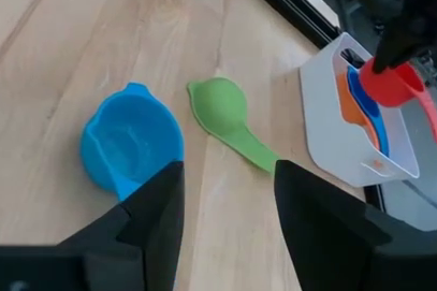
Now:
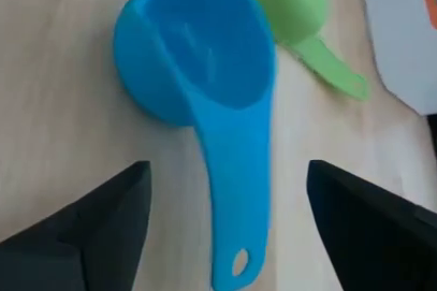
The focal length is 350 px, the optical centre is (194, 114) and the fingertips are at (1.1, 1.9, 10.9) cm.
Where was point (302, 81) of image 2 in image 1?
[232, 162]
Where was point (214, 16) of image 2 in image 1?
[149, 125]
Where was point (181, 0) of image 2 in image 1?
[127, 116]
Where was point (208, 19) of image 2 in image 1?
[146, 126]
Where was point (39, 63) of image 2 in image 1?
[34, 159]
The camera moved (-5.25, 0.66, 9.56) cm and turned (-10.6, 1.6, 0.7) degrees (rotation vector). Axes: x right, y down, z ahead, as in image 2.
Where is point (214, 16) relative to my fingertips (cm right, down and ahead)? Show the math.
Match in image 1: (149, 125)
Lens distortion: small
Corrected for the turn = (149, 125) rotated by (10.6, -1.6, -0.7) degrees = (138, 60)
Disparity in x = 138 − 214 = -76 px
Pixels from centre = 138 − 194 = -56 px
Depth = (focal length × move right − pixels from centre × move ahead) ÷ disparity = (350 × (-5.25) − (-56) × 9.56) ÷ (-76) = (-1837.5 − (-535.36)) ÷ (-76) = -1302.14 ÷ (-76) = 17.1 cm
Right of the camera = (x − centre x) × depth ÷ focal length = (214 − 194) × 17.1 ÷ 350 = 1.0 cm
Down from the camera = (y − centre y) × depth ÷ focal length = (16 − 114) × 17.1 ÷ 350 = -4.8 cm
From the fingertips = (right, down, depth) − fingertips = (1.0, -4.8, 17.1) − (1.1, 1.9, 10.9) = (-0.1, -6.7, 6.2) cm
Would the fingertips close on that exact spot? no
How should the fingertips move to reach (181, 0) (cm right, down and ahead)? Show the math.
Match in image 1: (127, 116)
Lens distortion: small
Corrected for the turn = (127, 116) rotated by (10.6, -1.6, -0.7) degrees = (115, 51)
Disparity in x = 115 − 181 = -66 px
Pixels from centre = 115 − 194 = -79 px
Depth = (focal length × move right − pixels from centre × move ahead) ÷ disparity = (350 × (-5.25) − (-79) × 9.56) ÷ (-66) = (-1837.5 − (-755.24)) ÷ (-66) = -1082.26 ÷ (-66) = 16.4 cm
Right of the camera = (x − centre x) × depth ÷ focal length = (181 − 194) × 16.4 ÷ 350 = -0.6 cm
Down from the camera = (y − centre y) × depth ÷ focal length = (0 − 114) × 16.4 ÷ 350 = -5.3 cm
From the fingertips = (right, down, depth) − fingertips = (-0.6, -5.3, 16.4) − (1.1, 1.9, 10.9) = (-1.7, -7.2, 5.5) cm
Would the fingertips close on that exact spot? no
